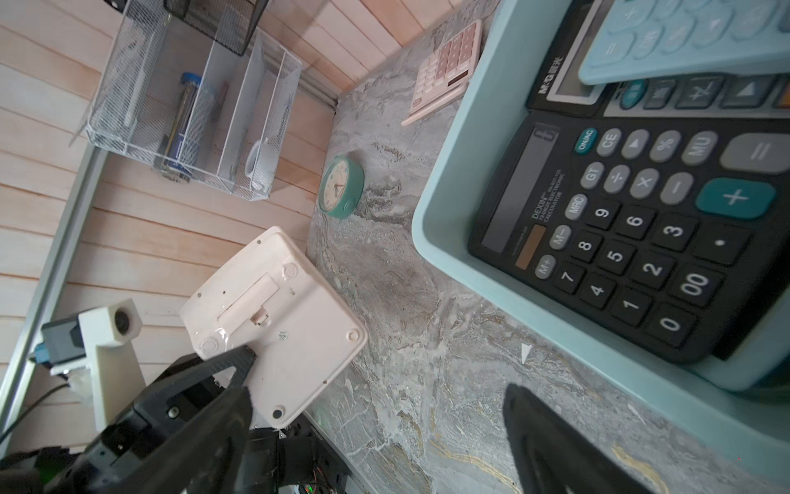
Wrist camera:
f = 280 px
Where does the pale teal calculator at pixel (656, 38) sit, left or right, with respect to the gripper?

Right

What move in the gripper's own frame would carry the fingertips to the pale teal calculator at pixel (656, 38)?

16.2 cm right / 11.6 cm up / 13.4 cm forward

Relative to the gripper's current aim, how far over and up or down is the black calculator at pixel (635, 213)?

15.1 cm right / 3.0 cm up

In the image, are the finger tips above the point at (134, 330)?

No

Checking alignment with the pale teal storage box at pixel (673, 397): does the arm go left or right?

Right

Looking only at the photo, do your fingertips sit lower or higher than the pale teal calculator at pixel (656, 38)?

Lower

